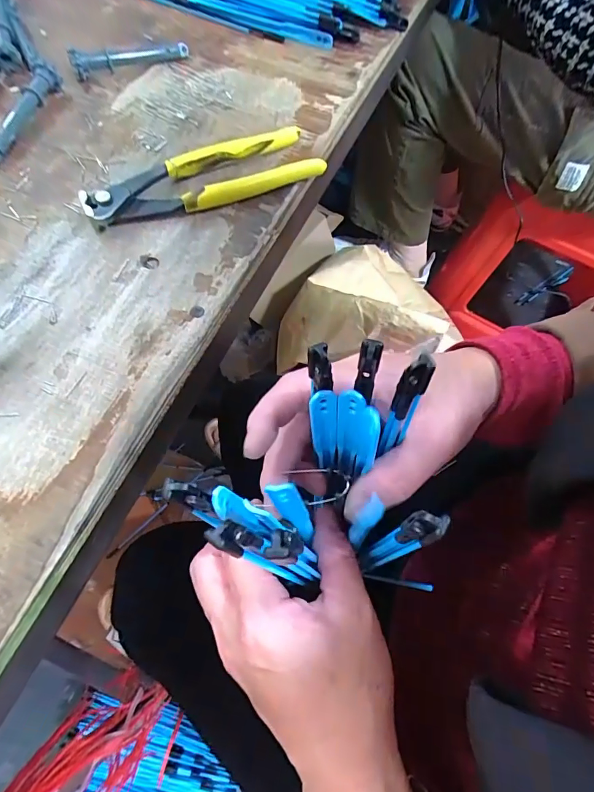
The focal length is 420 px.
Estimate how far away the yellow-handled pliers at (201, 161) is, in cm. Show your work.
Opposite edges: (92, 223), (319, 159)
Physical size across the line of sight ≈ 16.5 cm
Size in the image = √((319 - 92)² + (223 - 159)²) = 236 px
Distance from the camera = focal length · physical size / size in the image = 420 · 16.5 / 236 = 29.4 cm
